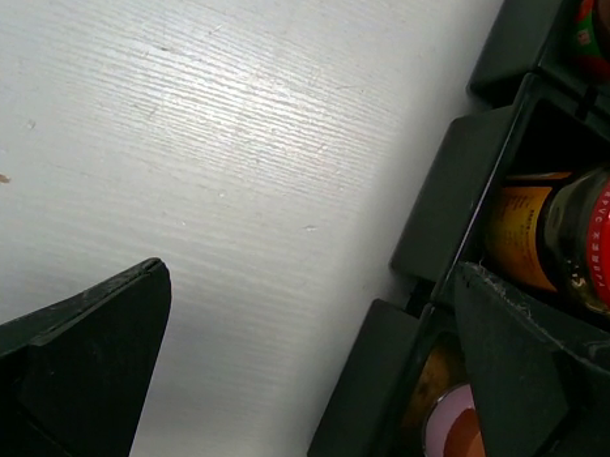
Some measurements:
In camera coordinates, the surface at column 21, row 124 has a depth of 25 centimetres.
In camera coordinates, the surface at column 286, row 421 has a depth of 30 centimetres.
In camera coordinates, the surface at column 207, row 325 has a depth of 28 centimetres.
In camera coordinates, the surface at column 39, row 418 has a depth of 9 centimetres.
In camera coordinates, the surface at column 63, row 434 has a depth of 10 centimetres.
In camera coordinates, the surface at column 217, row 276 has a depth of 28 centimetres.
